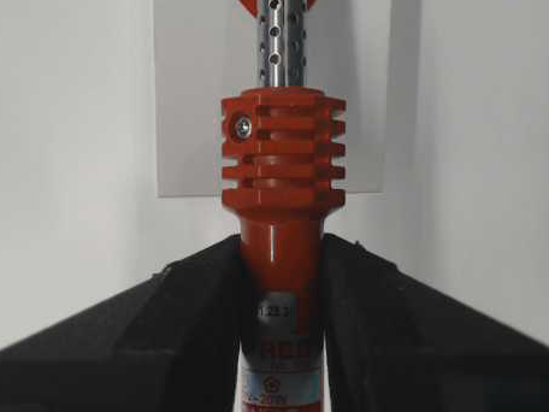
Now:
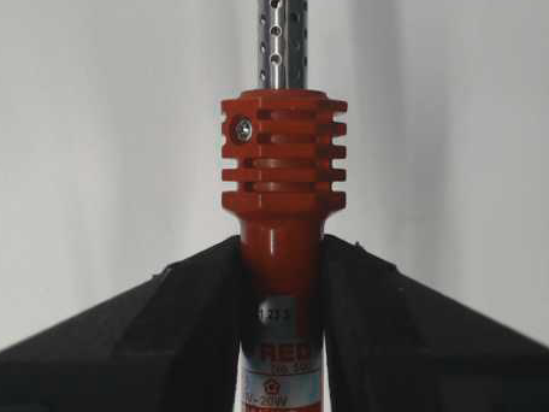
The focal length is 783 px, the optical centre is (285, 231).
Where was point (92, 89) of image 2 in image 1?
hidden
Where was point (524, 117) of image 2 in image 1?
hidden
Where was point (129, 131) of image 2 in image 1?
hidden
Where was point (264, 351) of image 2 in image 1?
moved
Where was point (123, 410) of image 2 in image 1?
on the gripper
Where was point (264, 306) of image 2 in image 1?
moved
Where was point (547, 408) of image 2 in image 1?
on the gripper
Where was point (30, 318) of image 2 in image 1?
out of view
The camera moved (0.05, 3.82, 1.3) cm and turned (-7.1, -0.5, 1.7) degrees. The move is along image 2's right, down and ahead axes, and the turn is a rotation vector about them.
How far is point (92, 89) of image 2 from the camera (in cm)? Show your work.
In image 1: hidden, so can't triangulate
Estimated depth ~ 19.6 cm
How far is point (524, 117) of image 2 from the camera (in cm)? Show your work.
In image 1: hidden, so can't triangulate
Estimated depth ~ 22.1 cm
